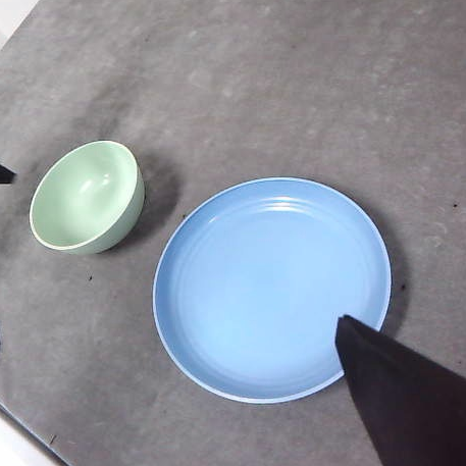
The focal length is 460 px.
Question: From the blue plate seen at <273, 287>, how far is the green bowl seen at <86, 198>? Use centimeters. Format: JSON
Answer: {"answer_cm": 26.3}

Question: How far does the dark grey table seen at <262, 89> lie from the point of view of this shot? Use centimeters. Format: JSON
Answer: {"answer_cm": 51.9}

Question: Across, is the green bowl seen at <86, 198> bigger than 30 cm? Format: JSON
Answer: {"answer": false}

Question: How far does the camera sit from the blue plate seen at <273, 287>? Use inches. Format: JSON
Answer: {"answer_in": 15.7}

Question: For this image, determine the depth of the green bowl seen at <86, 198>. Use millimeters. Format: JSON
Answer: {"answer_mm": 558}

